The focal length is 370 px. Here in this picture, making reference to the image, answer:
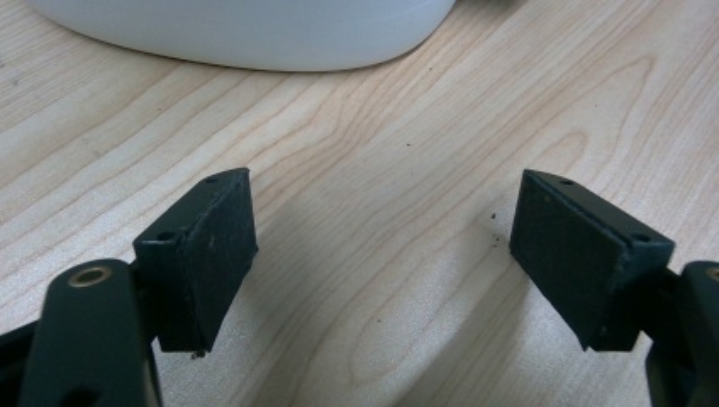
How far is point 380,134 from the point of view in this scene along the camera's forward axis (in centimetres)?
12.0

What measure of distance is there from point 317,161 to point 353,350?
0.056m

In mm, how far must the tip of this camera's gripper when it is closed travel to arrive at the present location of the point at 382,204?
4

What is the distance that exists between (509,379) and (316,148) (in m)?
0.084

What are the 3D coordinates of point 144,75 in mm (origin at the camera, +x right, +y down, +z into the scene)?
(-76, -46, 130)

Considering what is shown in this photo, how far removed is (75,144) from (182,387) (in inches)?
3.36

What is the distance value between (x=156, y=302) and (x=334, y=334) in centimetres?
4.5

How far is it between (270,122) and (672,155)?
0.131 meters

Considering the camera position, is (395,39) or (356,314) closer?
(356,314)

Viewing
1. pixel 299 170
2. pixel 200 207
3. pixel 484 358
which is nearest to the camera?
pixel 200 207

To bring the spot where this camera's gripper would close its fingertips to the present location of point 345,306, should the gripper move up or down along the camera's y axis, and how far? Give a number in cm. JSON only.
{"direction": "down", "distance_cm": 2.5}

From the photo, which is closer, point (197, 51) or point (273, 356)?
point (273, 356)

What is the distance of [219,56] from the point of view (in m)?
0.125

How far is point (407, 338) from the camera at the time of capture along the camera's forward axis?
0.094m

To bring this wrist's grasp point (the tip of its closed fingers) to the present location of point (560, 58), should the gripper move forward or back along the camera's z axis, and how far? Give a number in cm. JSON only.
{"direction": "forward", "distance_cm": 2.4}

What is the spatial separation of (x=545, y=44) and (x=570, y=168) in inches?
2.13

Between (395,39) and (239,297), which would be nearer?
(239,297)

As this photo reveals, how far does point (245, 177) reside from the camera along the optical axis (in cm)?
8.8

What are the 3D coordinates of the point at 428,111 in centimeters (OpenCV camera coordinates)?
(2.3, -3.1, 12.4)

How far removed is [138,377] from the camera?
0.044 m

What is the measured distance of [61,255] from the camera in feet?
0.336

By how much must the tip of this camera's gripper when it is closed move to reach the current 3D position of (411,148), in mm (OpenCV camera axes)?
(7, -20, 6)

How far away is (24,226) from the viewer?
0.106 metres

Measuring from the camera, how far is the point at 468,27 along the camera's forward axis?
0.141 m

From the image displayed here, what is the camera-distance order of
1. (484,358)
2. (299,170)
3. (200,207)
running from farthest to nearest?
(299,170)
(484,358)
(200,207)

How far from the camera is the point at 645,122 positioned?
0.404 feet

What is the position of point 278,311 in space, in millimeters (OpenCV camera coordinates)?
(-21, 28, 96)
